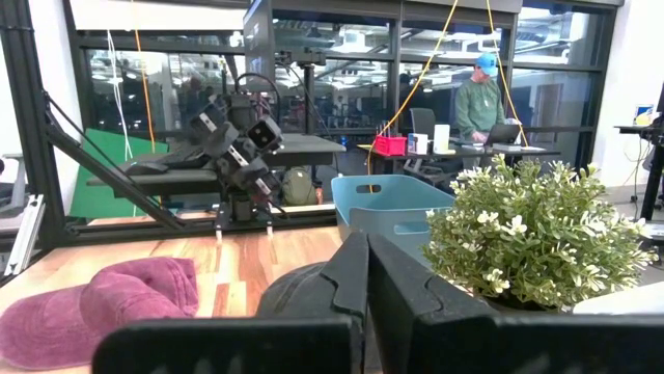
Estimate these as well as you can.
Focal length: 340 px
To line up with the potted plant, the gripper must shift right.
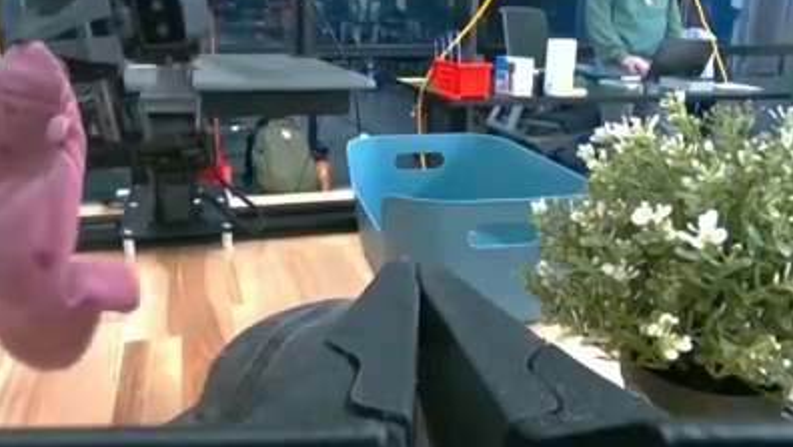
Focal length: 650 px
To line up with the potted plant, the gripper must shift right.
